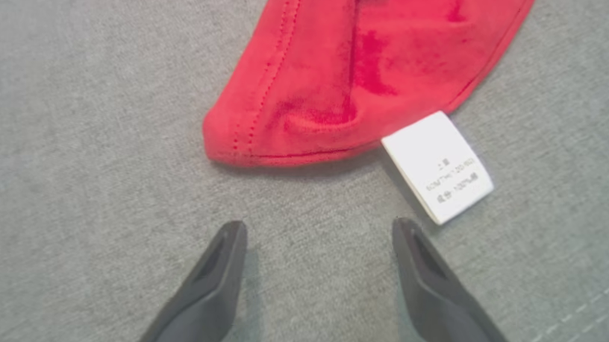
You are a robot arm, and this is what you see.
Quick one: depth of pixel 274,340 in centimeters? 10.0 cm or so.
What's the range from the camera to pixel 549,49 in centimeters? 13.6 cm from the camera.
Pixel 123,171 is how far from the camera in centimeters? Roughly 12.4 cm from the viewpoint.
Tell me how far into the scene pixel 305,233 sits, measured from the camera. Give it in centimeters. Around 11.1 cm.
